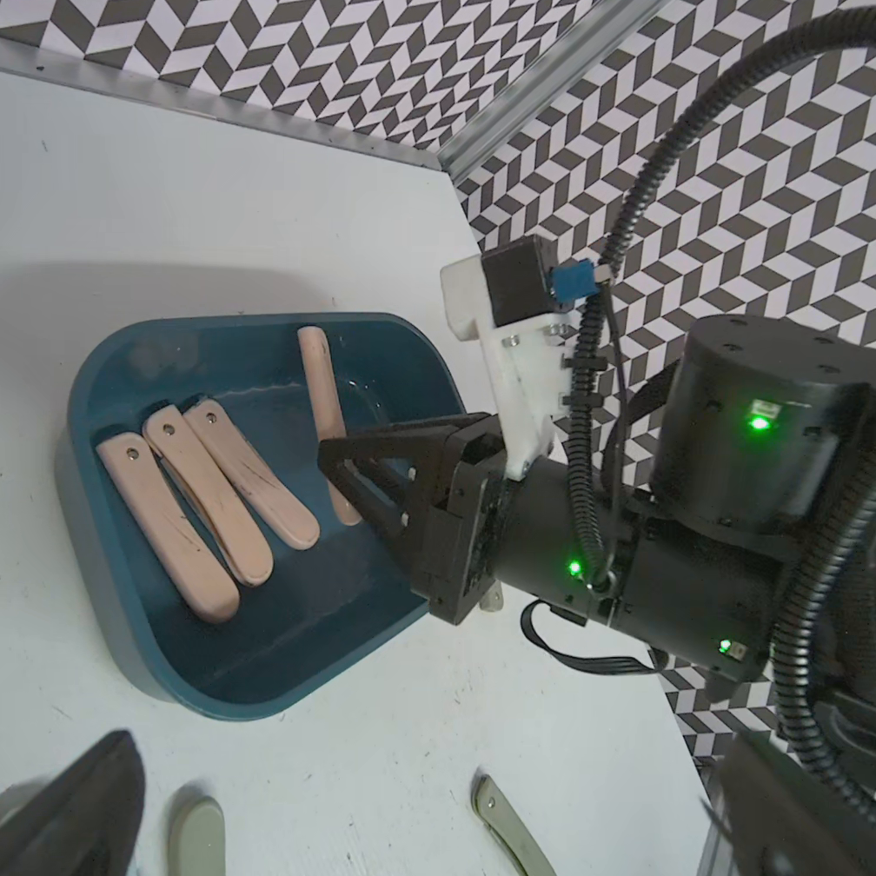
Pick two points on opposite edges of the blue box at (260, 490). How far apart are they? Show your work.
Actual size ≈ 17.4 cm
Endpoints: (255, 316), (267, 715)
Size in the image = √((267 - 255)² + (715 - 316)²) = 399 px
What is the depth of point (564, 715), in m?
0.482
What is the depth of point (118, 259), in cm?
32.9
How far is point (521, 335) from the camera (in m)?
0.247
